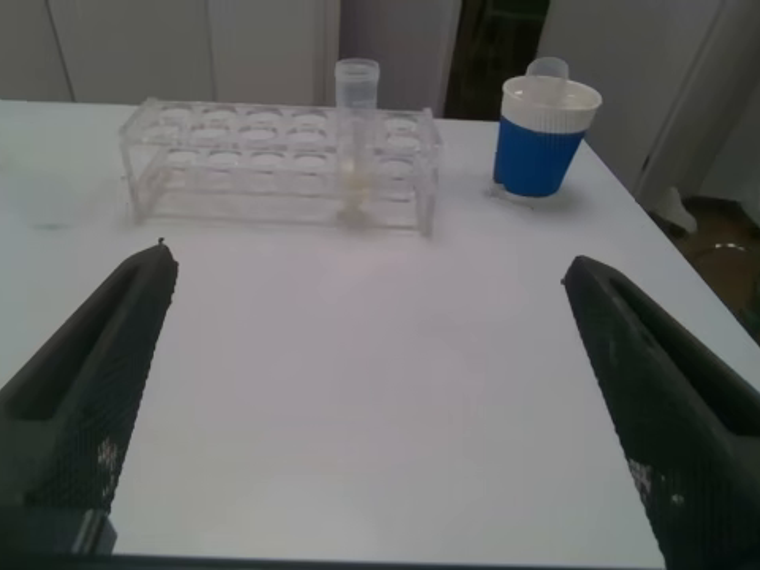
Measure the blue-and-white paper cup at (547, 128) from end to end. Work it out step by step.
Real span: about 9.6 cm
Endpoints: (540, 196), (554, 78)
Apparent span = sqrt((554 - 540)^2 + (196 - 78)^2) = 119 px
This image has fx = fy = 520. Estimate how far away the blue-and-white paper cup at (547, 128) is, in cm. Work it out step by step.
Depth = focal length * real span / apparent span = 520 * 9.6 / 119 = 41.9 cm
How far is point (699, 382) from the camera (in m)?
0.082
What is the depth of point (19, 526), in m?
0.063
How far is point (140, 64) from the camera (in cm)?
133.7
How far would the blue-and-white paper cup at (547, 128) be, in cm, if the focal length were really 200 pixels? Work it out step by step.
Depth = focal length * real span / apparent span = 200 * 9.6 / 119 = 16.1 cm
